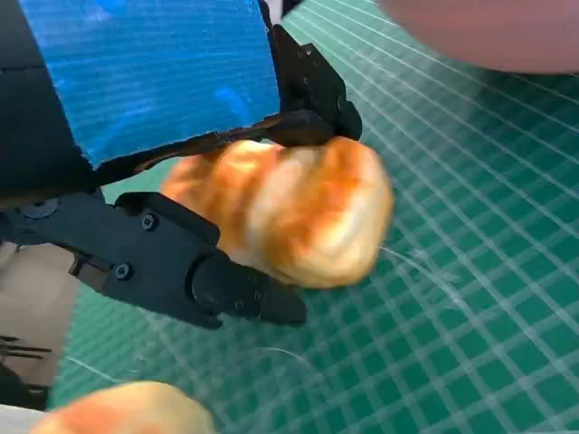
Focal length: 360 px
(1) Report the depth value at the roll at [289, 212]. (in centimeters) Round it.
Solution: It's roughly 13 cm from the lens.
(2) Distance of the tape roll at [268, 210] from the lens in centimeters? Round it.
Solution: I can't answer that: there isn't a tape roll in the photo.
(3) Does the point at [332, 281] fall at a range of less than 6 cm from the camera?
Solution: No.
